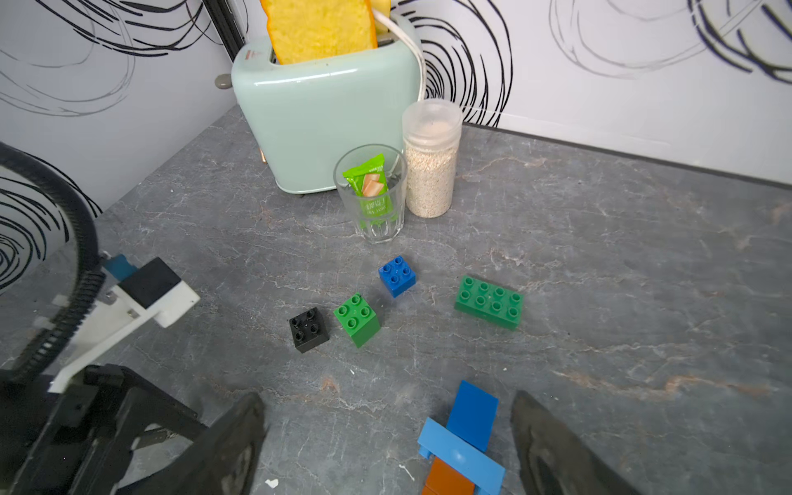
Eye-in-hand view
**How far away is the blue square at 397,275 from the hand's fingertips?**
21.5 centimeters

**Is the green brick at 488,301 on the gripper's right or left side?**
Right

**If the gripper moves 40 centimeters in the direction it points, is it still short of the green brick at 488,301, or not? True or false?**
False

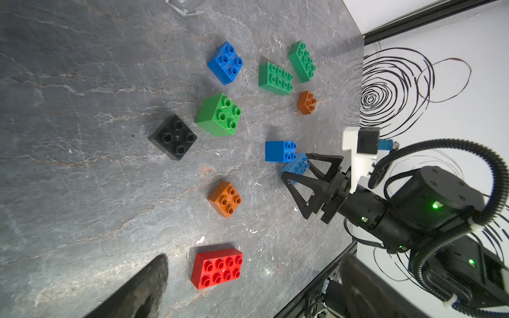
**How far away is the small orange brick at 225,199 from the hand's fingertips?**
13.0 centimeters

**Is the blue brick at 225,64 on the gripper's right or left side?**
Left

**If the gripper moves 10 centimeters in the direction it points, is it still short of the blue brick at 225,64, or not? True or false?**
True

